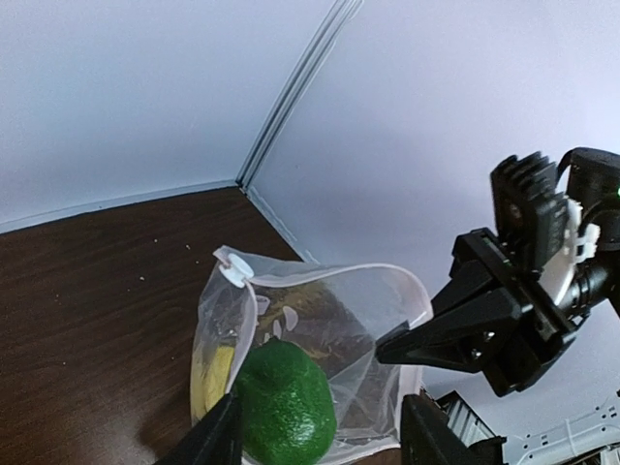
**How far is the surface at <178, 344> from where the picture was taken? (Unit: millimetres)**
Estimated at 411 millimetres.

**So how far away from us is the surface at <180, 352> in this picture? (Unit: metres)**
About 0.405 metres from the camera.

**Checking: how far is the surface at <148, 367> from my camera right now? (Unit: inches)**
Approximately 14.3 inches.

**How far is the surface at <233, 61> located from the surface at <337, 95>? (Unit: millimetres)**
Around 222 millimetres, point to point.

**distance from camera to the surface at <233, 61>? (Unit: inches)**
Somewhere near 20.0 inches.

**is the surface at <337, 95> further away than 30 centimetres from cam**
Yes.

